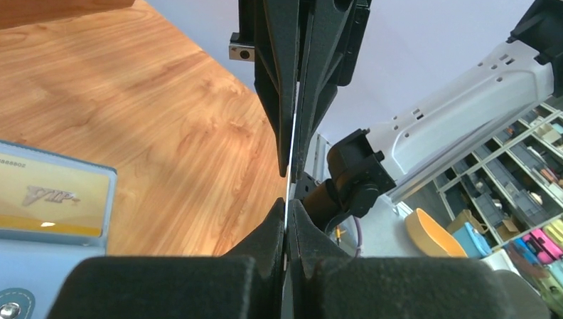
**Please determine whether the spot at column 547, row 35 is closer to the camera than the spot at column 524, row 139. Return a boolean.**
True

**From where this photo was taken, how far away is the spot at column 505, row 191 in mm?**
Depth: 3983 millimeters.

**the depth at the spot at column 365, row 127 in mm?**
718 millimeters or so.

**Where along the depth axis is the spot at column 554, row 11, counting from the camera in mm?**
I'd say 313 millimeters.

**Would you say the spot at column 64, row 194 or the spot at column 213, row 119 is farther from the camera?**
the spot at column 213, row 119

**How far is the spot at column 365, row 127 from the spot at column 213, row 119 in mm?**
Looks like 387 millimeters.

